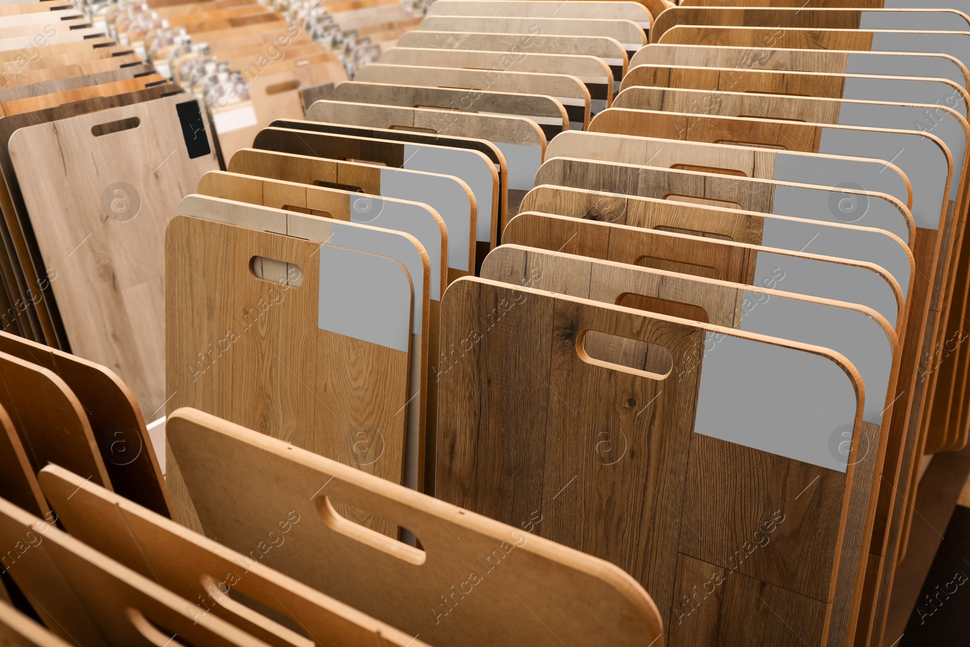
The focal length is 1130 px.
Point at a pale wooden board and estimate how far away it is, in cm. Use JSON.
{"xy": [764, 170], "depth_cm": 135.8}
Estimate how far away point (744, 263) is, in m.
1.192
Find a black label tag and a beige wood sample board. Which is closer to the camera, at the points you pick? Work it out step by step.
Black label tag: pixel (193, 129), depth ≈ 219.2 cm
Beige wood sample board: pixel (320, 324), depth ≈ 137.4 cm
Depths: 137.4 < 219.2
Answer: beige wood sample board
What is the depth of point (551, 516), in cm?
124.8
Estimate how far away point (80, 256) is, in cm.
204.6
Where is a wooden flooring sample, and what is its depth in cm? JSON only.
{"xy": [114, 226], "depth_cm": 210.1}
